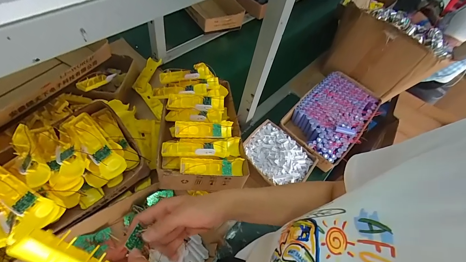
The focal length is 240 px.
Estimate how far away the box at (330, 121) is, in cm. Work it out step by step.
Endpoints: (362, 85), (303, 146)
Real span ≈ 30.7 cm
Span in the image = √((362 − 303)² + (146 − 85)²) = 85 px
Distance from the camera = focal length × real span ÷ span in the image = 240 × 30.7 ÷ 85 = 86.7 cm
